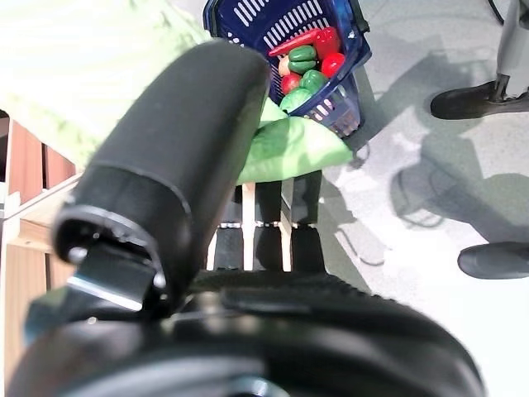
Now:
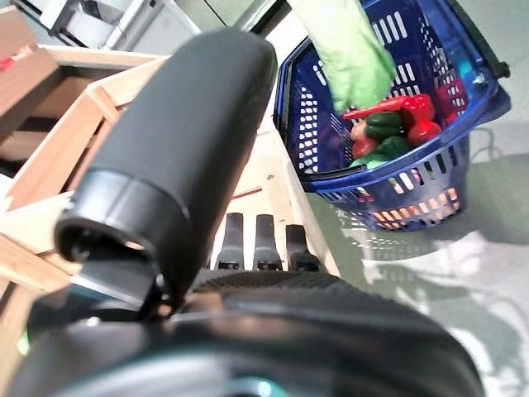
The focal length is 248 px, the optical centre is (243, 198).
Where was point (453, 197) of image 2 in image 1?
[354, 115]
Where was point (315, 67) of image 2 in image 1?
[236, 9]
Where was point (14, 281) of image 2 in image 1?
[49, 251]
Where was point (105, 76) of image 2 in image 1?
hidden
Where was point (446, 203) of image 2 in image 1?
[348, 123]
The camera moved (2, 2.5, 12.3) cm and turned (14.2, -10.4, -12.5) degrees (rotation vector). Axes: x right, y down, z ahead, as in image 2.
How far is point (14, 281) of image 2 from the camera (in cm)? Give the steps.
Match in image 1: (49, 251)
Lens distortion: small
Without the rotation = (49, 251) rotated by (-14.2, 10.4, 12.5) degrees = (91, 271)
Disparity in x = 91 - 14 = 77 px
Pixels from centre = 91 - 243 = -152 px
Depth = (focal length × move right - pixels from centre × move ahead) / disparity = (248 × 2 - (-152) × 12.3) / 77 = (496 - (-1869.6)) / 77 = 2365.6 / 77 = 30.7 cm
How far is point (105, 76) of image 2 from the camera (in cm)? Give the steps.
Match in image 1: hidden, so can't triangulate
Depth ≈ 60.3 cm
